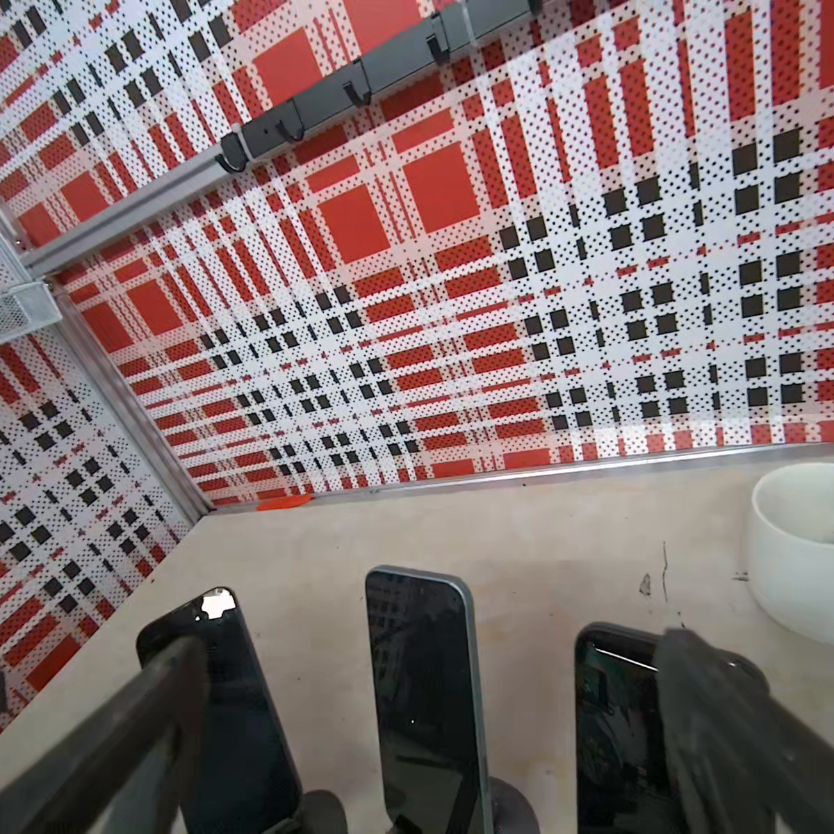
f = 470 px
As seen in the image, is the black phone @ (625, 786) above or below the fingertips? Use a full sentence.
The black phone @ (625, 786) appears below the fingertips in the image.
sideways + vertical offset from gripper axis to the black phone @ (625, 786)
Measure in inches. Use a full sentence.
The in-plane displacement between the gripper axis and the black phone @ (625, 786) amounts to 3.2 inches to the right and 5.1 inches down.
